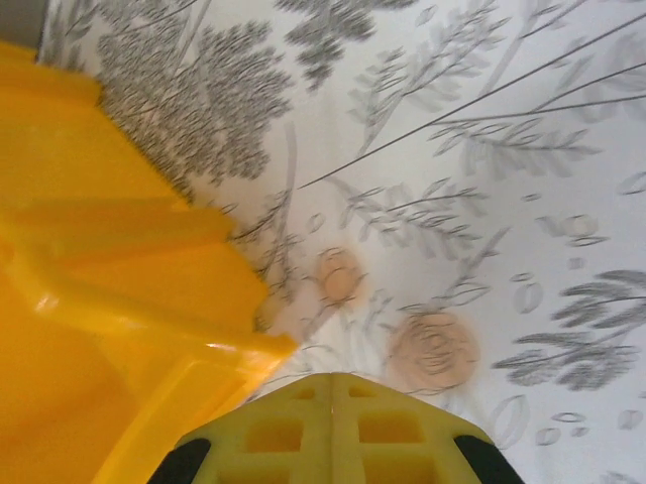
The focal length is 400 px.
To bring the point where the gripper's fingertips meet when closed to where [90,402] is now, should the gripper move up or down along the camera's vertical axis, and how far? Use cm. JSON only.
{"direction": "down", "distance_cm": 3.7}

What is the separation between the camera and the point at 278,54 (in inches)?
5.28

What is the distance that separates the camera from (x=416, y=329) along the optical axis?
0.128 m

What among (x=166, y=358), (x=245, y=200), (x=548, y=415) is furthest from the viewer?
(x=166, y=358)

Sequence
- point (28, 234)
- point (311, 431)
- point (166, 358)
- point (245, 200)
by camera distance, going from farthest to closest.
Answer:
1. point (166, 358)
2. point (245, 200)
3. point (28, 234)
4. point (311, 431)

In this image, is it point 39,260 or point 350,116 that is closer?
point 39,260

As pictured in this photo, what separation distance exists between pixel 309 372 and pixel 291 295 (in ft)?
0.100

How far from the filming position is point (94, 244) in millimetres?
96

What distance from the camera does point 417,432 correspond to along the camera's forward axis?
67mm

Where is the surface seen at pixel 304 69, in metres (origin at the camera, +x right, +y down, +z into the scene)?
(-0.007, -0.057, 0.131)

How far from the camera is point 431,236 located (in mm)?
121

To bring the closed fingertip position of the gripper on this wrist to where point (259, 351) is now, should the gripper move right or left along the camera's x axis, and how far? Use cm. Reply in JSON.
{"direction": "left", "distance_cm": 2.0}

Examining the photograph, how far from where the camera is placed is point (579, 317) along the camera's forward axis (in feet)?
0.348

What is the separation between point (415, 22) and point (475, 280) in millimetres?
77

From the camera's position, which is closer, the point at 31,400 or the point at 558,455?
the point at 558,455

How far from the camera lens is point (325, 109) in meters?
0.130

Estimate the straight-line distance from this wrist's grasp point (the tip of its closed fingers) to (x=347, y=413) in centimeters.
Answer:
2.3

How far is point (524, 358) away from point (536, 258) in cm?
3.0

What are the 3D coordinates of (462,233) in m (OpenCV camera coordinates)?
(0.040, -0.002, 0.116)

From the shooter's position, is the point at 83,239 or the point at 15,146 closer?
the point at 83,239

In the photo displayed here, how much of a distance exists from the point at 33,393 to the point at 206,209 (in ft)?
0.361

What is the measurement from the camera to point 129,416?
181mm

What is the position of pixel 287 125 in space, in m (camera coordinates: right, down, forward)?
(-0.014, -0.040, 0.137)

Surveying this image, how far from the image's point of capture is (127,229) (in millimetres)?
110

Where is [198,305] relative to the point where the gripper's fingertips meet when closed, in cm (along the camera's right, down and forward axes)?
(-3.8, -1.7, 2.1)

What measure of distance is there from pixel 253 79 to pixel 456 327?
0.109 meters

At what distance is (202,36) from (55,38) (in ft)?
0.303
